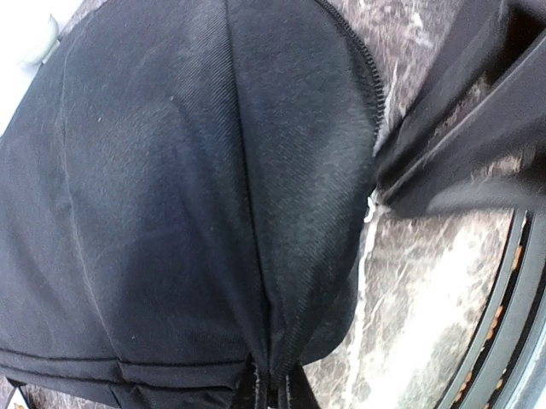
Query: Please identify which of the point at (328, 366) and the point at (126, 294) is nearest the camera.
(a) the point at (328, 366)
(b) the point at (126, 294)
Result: b
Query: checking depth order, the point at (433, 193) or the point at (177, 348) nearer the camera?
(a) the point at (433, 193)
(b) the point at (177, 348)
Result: a
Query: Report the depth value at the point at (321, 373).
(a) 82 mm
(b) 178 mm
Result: b
